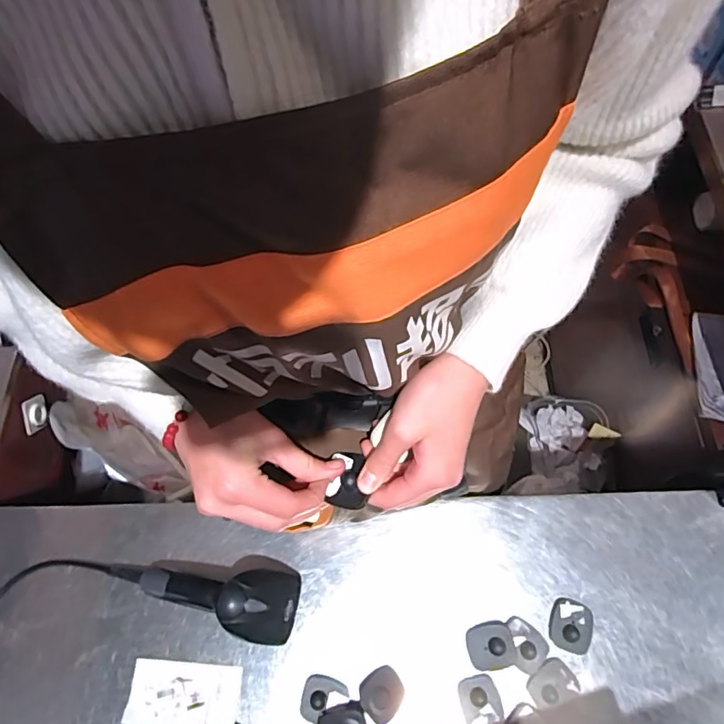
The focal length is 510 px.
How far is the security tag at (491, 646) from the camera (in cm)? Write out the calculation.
Endpoints: (466, 645), (515, 645)
Physical size: about 4.8 cm
Size in pixels = 515 - 466 = 49 px
Depth = focal length * physical size / size in pixels = 510 * 4.8 / 49 = 50.0 cm
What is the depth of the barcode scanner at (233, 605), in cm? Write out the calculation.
Endpoints: (139, 586), (297, 611)
Physical size: about 15.6 cm
Size in pixels = sqrt((297 - 139)^2 + (611 - 586)^2) = 160 px
Depth = focal length * physical size / size in pixels = 510 * 15.6 / 160 = 49.7 cm
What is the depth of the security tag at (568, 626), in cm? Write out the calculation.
Endpoints: (571, 599), (571, 653)
Physical size: about 5.3 cm
Size in pixels = 653 - 599 = 54 px
Depth = focal length * physical size / size in pixels = 510 * 5.3 / 54 = 50.1 cm
